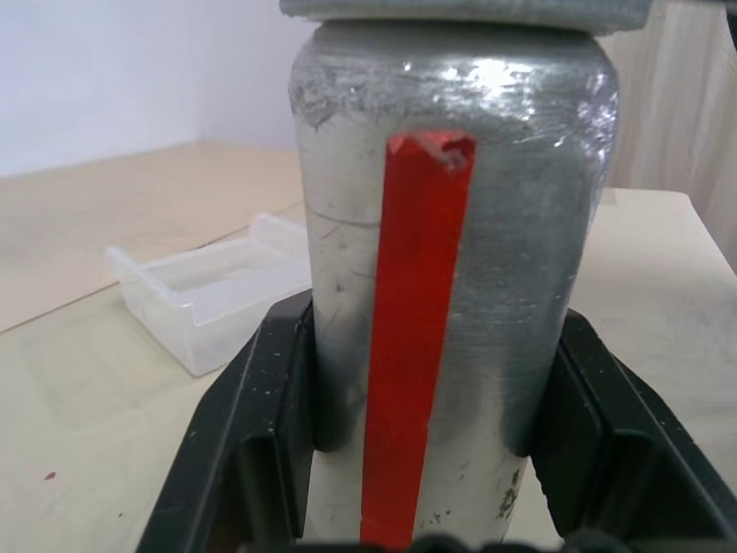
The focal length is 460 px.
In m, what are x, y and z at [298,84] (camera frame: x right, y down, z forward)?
(-0.010, -0.026, 0.063)

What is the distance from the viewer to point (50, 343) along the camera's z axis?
0.790 feet

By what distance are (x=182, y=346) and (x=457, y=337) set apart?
17.9 cm

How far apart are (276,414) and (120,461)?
0.146m

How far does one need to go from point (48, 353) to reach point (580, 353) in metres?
0.256

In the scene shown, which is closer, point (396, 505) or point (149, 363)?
point (396, 505)

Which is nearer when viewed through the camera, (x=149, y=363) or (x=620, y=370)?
(x=620, y=370)

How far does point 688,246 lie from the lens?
0.411m

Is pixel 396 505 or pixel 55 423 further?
pixel 55 423

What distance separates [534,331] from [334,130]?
39 mm

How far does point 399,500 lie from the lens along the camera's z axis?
0.248ft

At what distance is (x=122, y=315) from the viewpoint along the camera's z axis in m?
0.266

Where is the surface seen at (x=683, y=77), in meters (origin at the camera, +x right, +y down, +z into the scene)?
(0.569, -0.361, 0.821)

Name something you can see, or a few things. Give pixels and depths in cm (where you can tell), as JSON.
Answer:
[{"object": "low-walled box", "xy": [211, 294]}, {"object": "silvery jar", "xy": [450, 289], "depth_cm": 6.0}]

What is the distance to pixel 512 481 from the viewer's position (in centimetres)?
8.2

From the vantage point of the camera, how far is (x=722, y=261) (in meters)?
0.378

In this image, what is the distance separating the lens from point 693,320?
285 mm

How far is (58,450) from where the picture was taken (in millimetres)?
175
